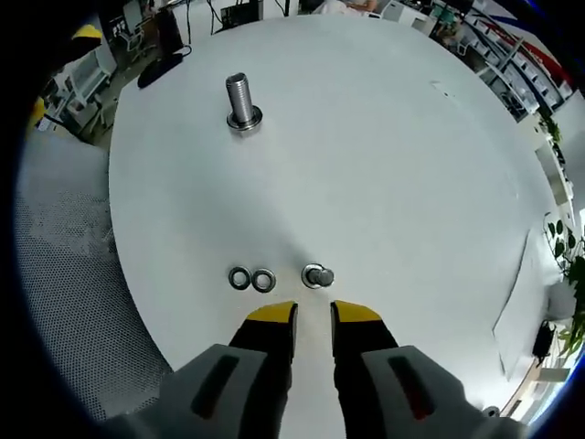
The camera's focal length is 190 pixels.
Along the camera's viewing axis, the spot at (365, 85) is 0.228 m out.
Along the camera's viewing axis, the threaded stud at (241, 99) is 0.142 m out.
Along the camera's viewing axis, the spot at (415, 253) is 0.163 m out.
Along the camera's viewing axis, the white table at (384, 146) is 0.195 m out.
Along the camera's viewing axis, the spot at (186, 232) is 0.151 m out.
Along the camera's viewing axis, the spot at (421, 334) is 0.141 m out.
